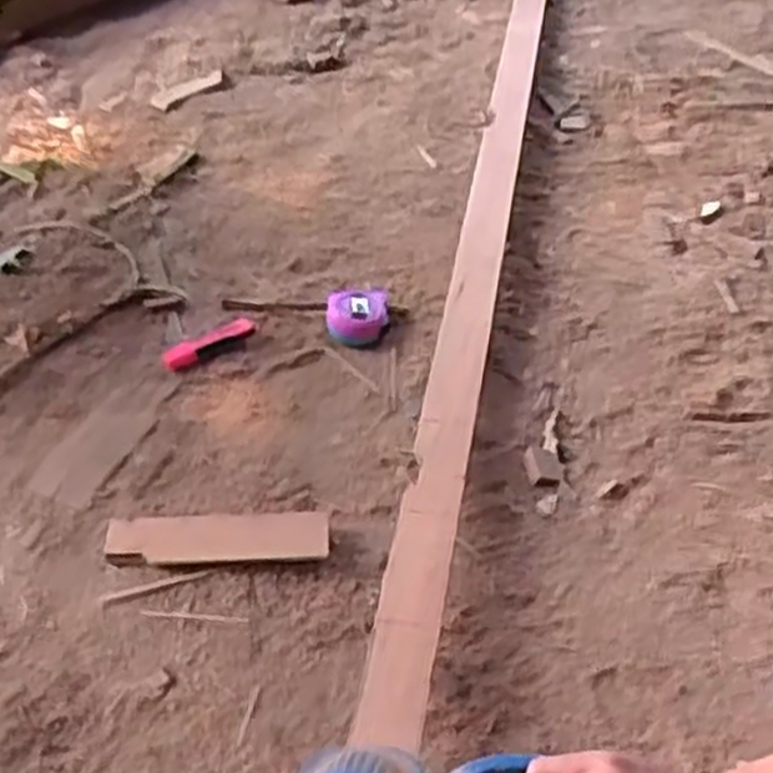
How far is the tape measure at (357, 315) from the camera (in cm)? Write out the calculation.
Edge pixels: (325, 318), (390, 318)
Actual size across the view ≈ 7.4 cm
Apparent size = 390 − 325 = 65 px
Focal length ≈ 1000 px
Depth = focal length × actual size ÷ apparent size = 1000 × 7.4 ÷ 65 = 113.8 cm
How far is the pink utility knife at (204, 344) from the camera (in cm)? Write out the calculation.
Edge pixels: (163, 365), (254, 320)
Actual size across the view ≈ 11.3 cm
Apparent size = √((254 − 163)² + (365 − 320)²) = 102 px
Depth = focal length × actual size ÷ apparent size = 1000 × 11.3 ÷ 102 = 110.8 cm
